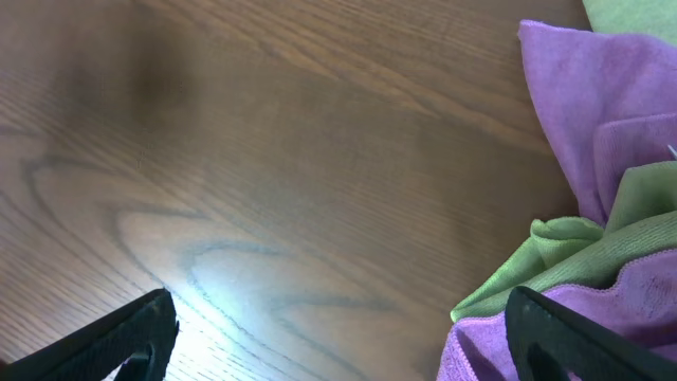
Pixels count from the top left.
### Quick check: fingertips to the cloth at 633,307, along the approach axis, how far?
10.0 cm from the fingertips.

### How far to the side of the end effector does the cloth at 633,307 lie?
Roughly 19.5 cm to the right.

